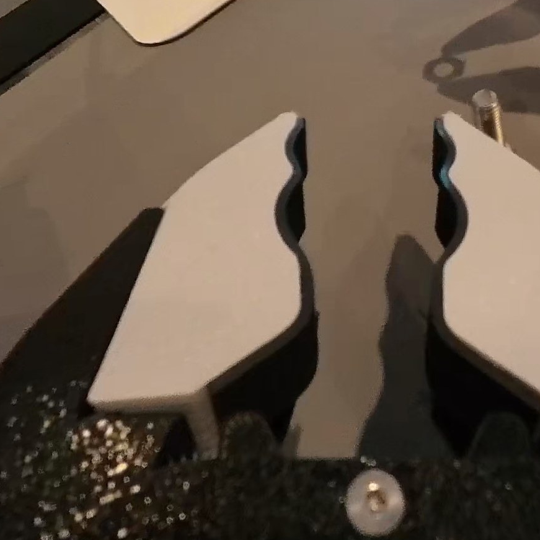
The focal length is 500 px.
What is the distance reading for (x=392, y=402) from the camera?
165mm

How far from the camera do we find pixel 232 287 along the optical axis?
0.271 feet

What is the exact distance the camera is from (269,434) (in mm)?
65

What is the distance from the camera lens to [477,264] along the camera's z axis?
3.10 inches

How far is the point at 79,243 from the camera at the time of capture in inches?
10.25

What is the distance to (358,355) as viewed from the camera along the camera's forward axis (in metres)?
0.176

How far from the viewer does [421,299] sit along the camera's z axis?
0.173 meters

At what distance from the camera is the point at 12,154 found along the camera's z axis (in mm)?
321

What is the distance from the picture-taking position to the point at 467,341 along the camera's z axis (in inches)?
2.75
